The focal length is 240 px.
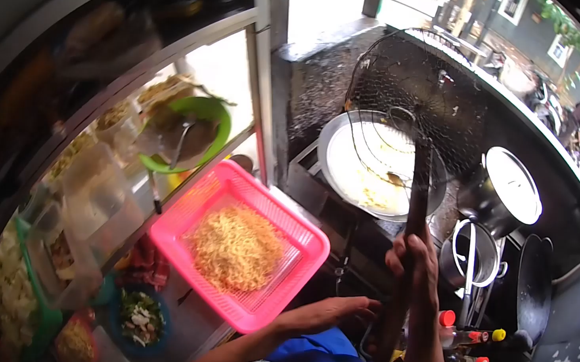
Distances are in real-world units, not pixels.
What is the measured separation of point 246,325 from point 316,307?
0.701 feet

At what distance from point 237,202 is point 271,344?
45.7 centimetres

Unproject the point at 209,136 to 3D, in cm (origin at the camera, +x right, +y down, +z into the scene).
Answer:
(-17.6, -9.9, 50.9)

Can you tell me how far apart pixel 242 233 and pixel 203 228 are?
11.8cm

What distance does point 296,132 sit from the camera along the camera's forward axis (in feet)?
2.715

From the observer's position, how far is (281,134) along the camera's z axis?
0.843 metres

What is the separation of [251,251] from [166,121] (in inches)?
14.88

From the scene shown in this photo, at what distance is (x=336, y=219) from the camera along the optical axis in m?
0.894

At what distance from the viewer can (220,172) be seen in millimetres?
696

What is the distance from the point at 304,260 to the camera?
611mm

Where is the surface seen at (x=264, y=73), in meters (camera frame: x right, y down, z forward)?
(-0.044, -0.190, 0.400)

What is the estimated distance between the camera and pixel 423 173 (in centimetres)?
36.3

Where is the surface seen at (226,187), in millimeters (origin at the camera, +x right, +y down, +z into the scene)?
(-188, 18, 707)

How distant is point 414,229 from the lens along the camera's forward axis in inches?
13.68

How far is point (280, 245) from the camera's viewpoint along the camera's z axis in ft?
2.096

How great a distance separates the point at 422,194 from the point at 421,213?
0.030m

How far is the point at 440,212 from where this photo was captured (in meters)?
0.771

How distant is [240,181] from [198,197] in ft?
0.417
